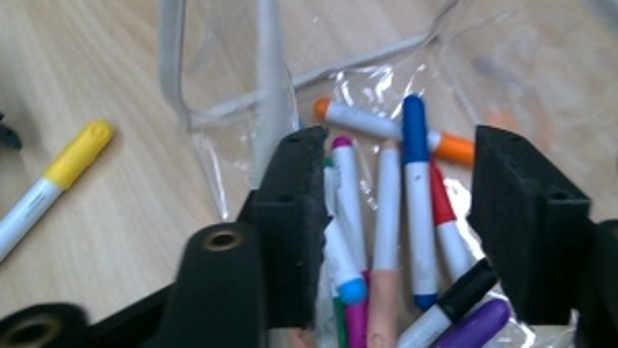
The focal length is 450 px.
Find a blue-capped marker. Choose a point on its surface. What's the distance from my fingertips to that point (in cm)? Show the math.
Where the fingertips would meet: at (397, 156), depth ≈ 11.2 cm
Blue-capped marker: at (415, 149), depth ≈ 28.9 cm
Forward = object depth - fingertip depth = 28.9 - 11.2 = 17.7 cm
Right of the fingertips ≈ 2.5 cm
Down from the fingertips ≈ 0.6 cm
Distance = sqrt(forward^2 + right^2 + down^2) = sqrt(17.7^2 + 2.5^2 + 0.6^2) = 17.9 cm
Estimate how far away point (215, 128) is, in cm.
30.5
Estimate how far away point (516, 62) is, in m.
0.36
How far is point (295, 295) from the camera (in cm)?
7.5
